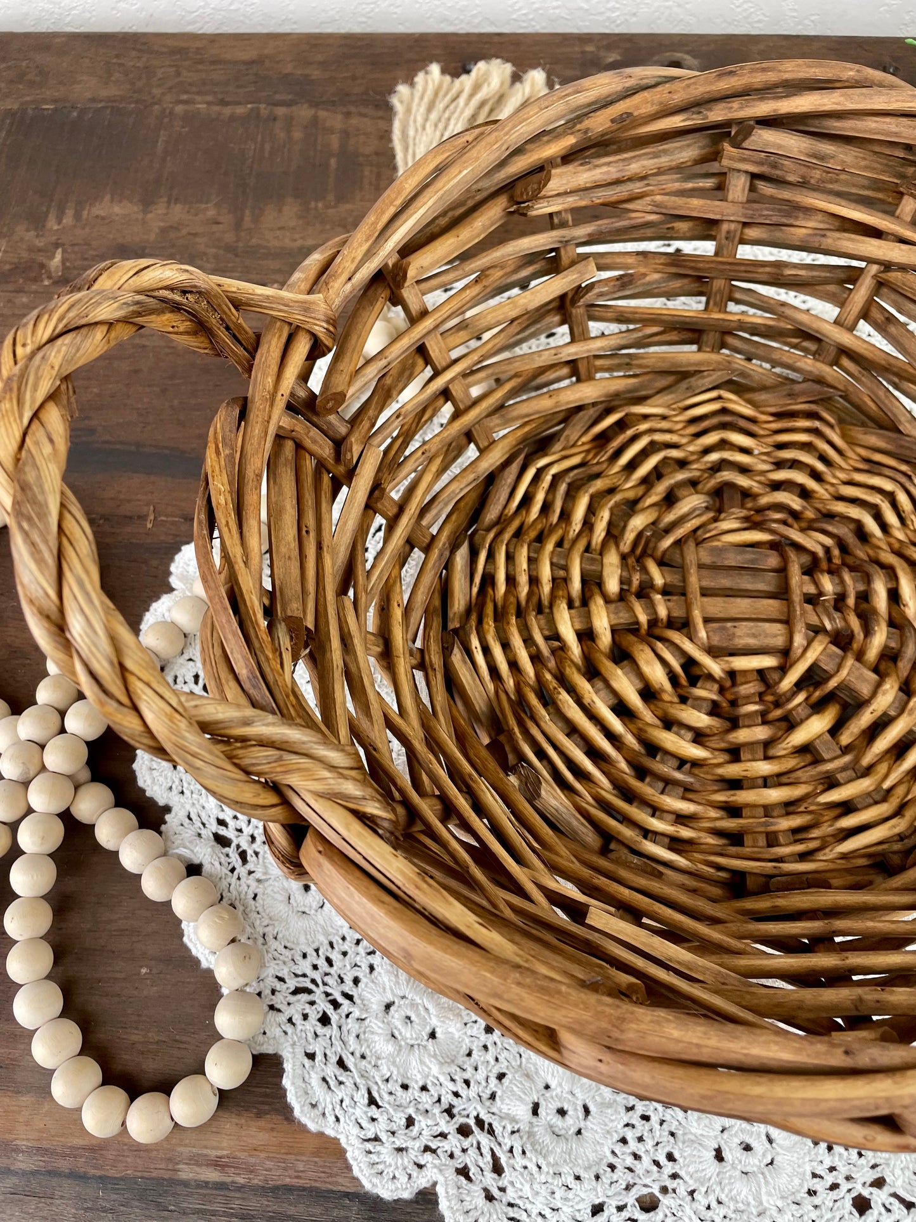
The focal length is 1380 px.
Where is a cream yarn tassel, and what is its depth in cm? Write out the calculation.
Pixel: (456, 104)
Opposite edges: (392, 130), (542, 68)
Size in pixels = sqrt((542 - 392)**2 + (130 - 68)**2) = 162 px
Real size ~ 5.5 cm
Distance = focal length * real size / size in pixels = 1380 * 5.5 / 162 = 46.9 cm
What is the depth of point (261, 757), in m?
0.299
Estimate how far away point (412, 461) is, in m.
0.402
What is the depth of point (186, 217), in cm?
47.5
